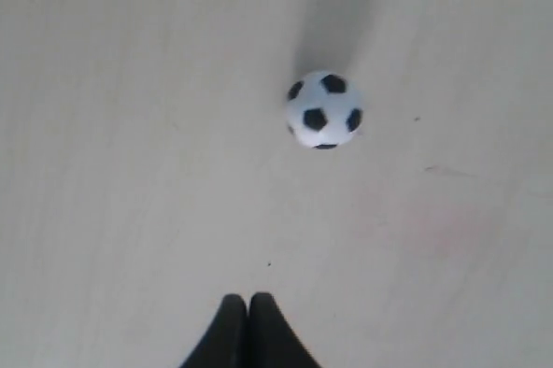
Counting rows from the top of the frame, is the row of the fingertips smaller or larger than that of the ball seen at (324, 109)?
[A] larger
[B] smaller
[A] larger
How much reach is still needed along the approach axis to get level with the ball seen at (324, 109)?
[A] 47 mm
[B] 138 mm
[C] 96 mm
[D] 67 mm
[C] 96 mm
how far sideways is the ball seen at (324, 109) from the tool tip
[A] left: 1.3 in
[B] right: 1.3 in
[B] right: 1.3 in
